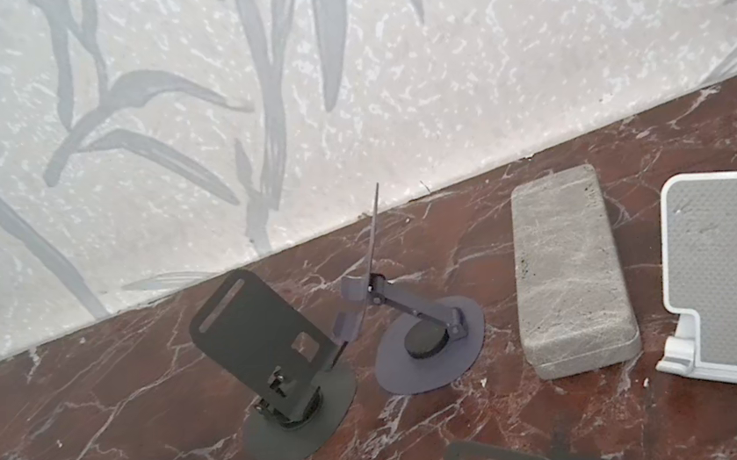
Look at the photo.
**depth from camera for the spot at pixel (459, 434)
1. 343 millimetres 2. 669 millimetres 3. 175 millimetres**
1

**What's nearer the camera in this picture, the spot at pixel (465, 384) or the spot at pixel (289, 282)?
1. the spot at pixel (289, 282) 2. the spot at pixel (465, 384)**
2

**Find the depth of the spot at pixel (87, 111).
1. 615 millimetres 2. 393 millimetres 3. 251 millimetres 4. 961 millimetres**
1

